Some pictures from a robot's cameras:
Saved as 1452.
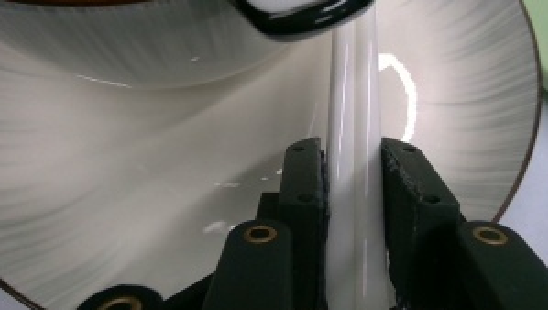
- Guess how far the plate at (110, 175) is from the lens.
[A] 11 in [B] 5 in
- [B] 5 in
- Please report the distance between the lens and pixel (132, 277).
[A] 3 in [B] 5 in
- [B] 5 in
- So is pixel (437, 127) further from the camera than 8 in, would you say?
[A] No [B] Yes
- [A] No
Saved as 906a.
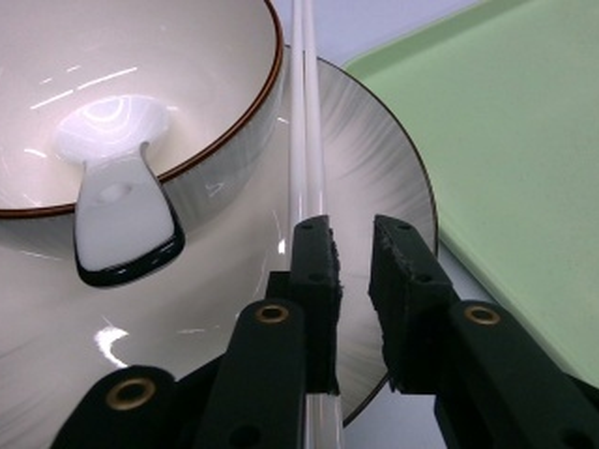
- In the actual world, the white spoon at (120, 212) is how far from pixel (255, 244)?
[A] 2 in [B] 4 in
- [B] 4 in
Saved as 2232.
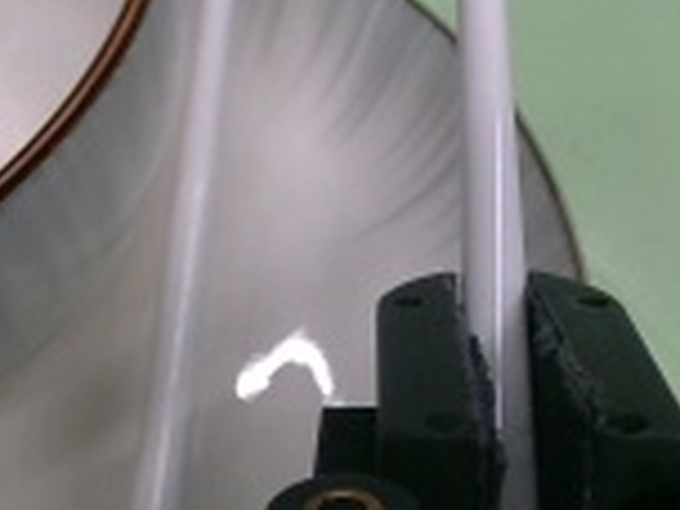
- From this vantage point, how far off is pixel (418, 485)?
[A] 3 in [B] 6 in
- [A] 3 in
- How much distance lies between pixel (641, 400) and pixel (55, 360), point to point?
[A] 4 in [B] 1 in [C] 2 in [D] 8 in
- [A] 4 in
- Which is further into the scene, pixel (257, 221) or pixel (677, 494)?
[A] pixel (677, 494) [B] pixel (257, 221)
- [B] pixel (257, 221)
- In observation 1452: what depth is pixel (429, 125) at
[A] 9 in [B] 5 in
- [B] 5 in
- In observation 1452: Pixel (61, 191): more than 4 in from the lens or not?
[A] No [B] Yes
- [B] Yes
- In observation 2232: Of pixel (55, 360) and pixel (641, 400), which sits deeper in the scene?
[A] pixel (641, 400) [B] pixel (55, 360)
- [B] pixel (55, 360)
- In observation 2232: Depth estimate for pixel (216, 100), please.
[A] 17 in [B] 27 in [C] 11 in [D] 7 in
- [D] 7 in
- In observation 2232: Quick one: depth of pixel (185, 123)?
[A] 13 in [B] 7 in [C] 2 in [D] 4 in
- [B] 7 in
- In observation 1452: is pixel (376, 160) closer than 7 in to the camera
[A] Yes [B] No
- [A] Yes
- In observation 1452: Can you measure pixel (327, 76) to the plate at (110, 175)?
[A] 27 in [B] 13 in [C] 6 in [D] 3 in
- [D] 3 in
